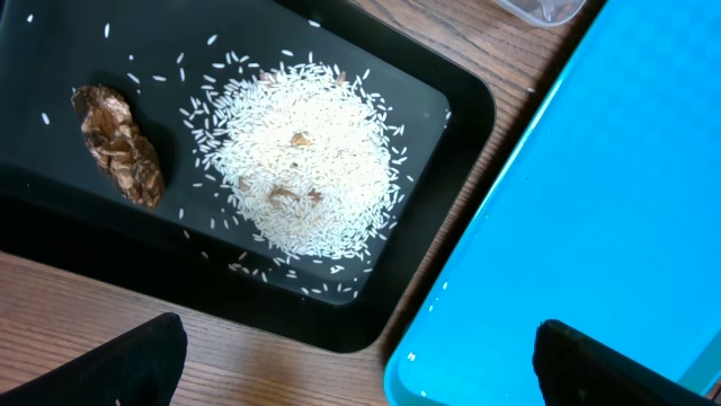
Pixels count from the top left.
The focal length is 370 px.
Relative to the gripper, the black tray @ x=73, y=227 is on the left.
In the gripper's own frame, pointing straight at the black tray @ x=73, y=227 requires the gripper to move down.
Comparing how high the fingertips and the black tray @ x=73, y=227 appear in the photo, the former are lower.
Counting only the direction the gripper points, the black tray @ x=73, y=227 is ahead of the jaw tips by 11.9 centimeters.
